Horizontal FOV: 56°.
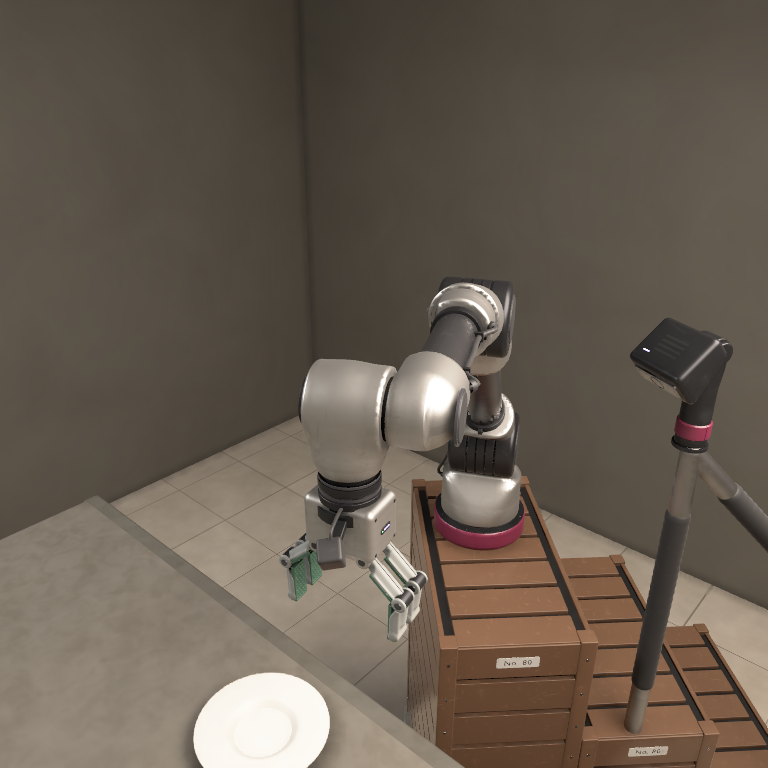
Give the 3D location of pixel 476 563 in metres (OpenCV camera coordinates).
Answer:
(0.175, 0.339, 1.367)

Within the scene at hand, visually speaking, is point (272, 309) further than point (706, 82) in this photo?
Yes

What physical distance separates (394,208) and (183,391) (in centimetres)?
119.3

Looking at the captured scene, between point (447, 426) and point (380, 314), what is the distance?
2.627 m

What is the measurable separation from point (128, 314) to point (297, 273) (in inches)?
34.74

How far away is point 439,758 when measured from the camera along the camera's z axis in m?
1.047

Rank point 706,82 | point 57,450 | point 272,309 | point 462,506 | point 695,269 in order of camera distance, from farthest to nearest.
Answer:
1. point 272,309
2. point 57,450
3. point 695,269
4. point 706,82
5. point 462,506

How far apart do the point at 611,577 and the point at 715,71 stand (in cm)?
144.3

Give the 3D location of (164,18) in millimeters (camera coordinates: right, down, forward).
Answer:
(-786, -1308, 2588)

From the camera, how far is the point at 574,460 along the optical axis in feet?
9.169

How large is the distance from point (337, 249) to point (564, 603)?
2334mm

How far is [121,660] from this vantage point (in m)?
1.211

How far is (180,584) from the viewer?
54.36 inches

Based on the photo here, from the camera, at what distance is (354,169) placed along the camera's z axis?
307.6 centimetres

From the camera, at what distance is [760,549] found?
2.406m

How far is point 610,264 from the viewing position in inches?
96.07

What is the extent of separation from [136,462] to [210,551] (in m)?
0.589

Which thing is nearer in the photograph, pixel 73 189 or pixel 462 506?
pixel 462 506

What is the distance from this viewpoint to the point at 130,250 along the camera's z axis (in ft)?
9.019

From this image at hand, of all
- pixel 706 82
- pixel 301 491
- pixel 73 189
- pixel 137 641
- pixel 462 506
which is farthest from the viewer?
pixel 301 491

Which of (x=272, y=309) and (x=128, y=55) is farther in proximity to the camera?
(x=272, y=309)

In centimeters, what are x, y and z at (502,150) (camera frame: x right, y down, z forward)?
(42.2, -83.2, 257.6)

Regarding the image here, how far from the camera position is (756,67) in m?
1.976
